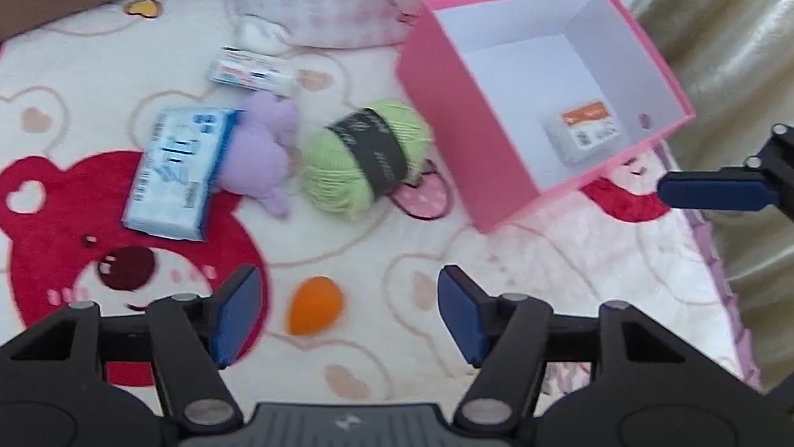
**narrower than 8.2 cm, the orange egg-shaped sponge?**
Yes.

